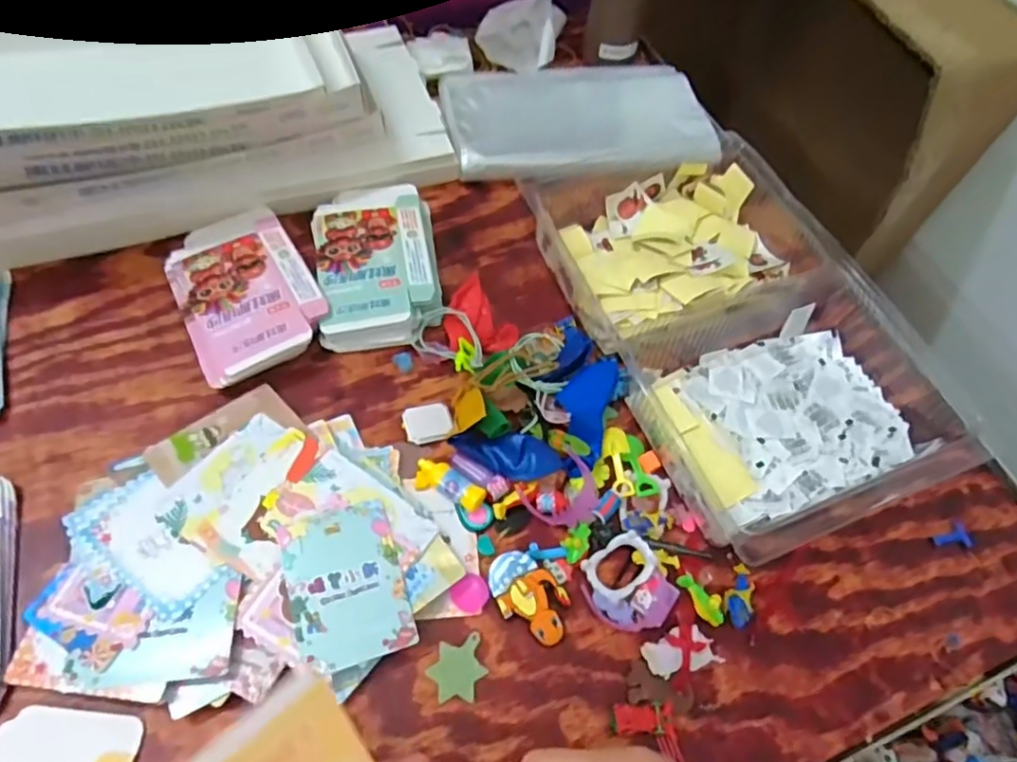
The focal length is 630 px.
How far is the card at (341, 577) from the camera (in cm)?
35.6
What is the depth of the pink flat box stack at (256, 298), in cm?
46.2
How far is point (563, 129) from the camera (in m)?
0.594
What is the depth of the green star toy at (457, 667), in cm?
35.2
